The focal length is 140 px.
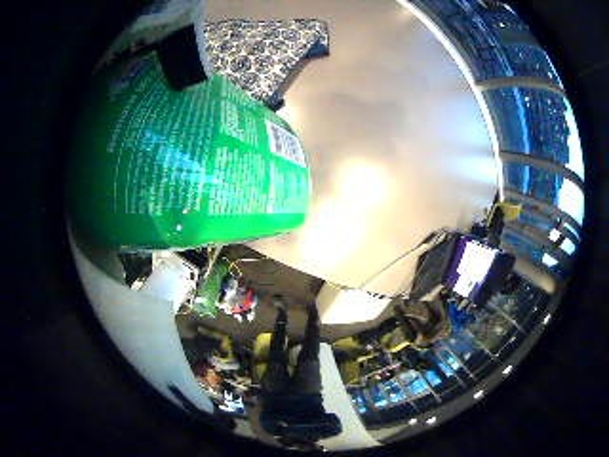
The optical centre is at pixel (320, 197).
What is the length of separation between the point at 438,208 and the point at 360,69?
48.8 cm

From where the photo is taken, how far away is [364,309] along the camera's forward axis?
1.004 m

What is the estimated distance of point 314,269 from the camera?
0.341m

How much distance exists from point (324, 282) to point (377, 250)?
1.084 m

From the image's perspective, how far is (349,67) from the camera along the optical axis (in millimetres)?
253

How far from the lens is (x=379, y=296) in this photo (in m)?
0.497

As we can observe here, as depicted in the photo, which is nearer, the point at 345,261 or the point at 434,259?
the point at 345,261

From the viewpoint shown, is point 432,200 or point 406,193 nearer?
point 406,193

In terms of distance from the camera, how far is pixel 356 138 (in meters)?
0.292

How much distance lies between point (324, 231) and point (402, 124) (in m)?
0.323

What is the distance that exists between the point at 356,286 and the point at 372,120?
0.473m

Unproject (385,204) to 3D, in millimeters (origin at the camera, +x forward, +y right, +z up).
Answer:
(347, 155, -37)

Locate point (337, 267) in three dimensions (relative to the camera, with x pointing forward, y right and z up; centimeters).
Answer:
(35.7, 3.6, -20.9)

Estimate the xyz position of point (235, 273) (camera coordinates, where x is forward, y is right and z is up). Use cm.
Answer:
(98.4, -76.6, -71.1)

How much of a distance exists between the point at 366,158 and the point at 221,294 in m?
1.407

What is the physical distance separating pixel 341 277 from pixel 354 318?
1.160m

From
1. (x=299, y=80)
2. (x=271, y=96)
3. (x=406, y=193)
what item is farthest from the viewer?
(x=406, y=193)

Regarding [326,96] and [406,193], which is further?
[406,193]

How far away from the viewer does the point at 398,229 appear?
380 millimetres

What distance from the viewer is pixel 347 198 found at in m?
0.317

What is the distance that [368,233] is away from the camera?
354 mm

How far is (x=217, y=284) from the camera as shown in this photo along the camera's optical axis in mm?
799

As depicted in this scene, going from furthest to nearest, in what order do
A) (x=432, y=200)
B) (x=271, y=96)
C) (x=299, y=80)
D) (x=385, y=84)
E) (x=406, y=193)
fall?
(x=432, y=200), (x=406, y=193), (x=385, y=84), (x=299, y=80), (x=271, y=96)
